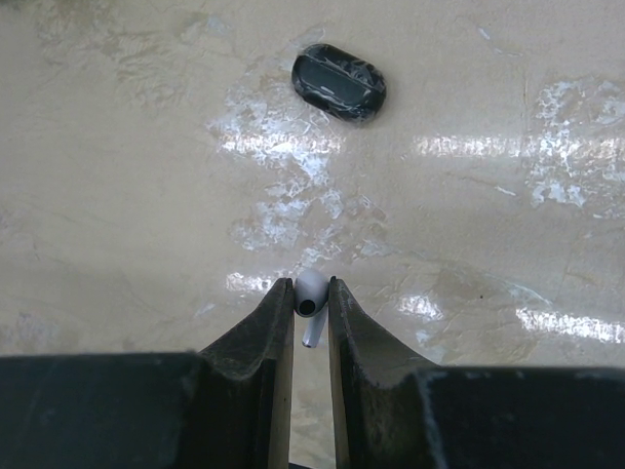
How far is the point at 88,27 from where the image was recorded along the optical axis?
349mm

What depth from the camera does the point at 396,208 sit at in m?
0.277

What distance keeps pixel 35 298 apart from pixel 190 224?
204 mm

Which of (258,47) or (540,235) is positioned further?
(258,47)

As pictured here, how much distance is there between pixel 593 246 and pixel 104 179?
37.9 centimetres

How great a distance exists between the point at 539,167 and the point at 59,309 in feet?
1.413

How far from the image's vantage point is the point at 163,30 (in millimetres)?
325

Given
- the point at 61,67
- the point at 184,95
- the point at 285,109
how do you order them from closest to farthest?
the point at 285,109 < the point at 184,95 < the point at 61,67

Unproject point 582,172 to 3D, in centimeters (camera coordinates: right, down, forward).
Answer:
(16.2, -3.7, 23.9)

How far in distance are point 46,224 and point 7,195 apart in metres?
0.058

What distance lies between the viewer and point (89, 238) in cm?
37.1

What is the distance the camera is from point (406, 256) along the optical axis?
278 mm

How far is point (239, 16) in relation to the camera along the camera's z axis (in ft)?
0.991

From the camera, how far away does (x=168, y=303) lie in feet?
1.144

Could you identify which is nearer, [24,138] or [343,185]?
[343,185]

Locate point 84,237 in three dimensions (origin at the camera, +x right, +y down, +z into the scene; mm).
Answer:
(-211, 3, 373)

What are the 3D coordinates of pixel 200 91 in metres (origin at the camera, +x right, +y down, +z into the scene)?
(-0.088, -0.112, 0.319)

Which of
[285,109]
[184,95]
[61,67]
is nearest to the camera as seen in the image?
[285,109]

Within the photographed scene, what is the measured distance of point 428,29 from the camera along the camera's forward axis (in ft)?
0.853

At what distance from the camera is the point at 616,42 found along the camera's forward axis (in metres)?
0.228

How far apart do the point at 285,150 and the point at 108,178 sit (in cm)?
17.1

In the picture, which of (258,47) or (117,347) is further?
(117,347)

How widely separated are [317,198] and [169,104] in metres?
0.148
